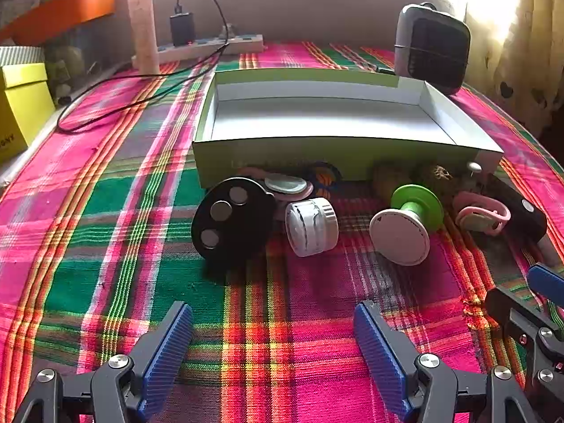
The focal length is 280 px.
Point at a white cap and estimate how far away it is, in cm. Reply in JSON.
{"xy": [311, 222], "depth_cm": 12.5}
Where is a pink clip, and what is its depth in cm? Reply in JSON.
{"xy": [484, 214], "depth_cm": 14.1}
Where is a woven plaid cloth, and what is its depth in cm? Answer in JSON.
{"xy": [274, 417], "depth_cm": 9.2}
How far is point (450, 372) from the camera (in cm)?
6.3
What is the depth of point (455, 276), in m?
0.131
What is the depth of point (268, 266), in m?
0.138
